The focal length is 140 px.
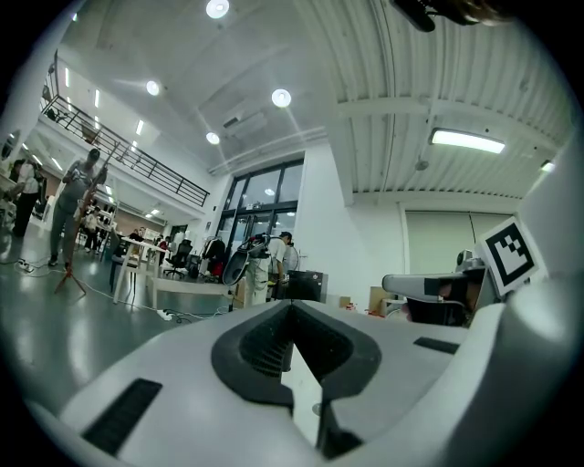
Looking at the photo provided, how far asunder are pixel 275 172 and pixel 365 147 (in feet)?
11.77

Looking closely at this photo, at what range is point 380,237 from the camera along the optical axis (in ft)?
7.87

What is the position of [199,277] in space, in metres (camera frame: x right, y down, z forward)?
(-3.103, 1.507, 4.078)

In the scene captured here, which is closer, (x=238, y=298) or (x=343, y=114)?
(x=343, y=114)

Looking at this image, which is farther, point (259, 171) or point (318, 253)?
point (259, 171)

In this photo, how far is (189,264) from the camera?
166.38 inches

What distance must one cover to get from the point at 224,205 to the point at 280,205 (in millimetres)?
2706

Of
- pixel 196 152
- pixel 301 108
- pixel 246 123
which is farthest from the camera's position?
pixel 196 152

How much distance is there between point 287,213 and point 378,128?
2.93m

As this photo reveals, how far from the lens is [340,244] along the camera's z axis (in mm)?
2699

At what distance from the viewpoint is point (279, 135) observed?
4.19 metres

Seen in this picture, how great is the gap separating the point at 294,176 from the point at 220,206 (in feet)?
10.12

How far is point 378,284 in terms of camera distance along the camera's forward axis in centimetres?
216.1

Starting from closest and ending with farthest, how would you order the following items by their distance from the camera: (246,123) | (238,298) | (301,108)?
(238,298)
(301,108)
(246,123)

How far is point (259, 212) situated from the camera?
4.29 metres

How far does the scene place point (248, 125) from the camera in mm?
3778

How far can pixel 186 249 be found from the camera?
11.453ft

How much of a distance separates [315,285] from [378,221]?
1807mm

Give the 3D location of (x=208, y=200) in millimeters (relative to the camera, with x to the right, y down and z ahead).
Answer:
(-3612, -1466, 5463)

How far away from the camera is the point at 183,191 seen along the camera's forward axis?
4.52m

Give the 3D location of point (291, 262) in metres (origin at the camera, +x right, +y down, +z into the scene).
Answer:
(0.015, 0.626, 2.959)

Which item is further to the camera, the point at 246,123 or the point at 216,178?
the point at 216,178

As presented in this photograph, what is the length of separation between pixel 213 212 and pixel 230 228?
47.87 inches
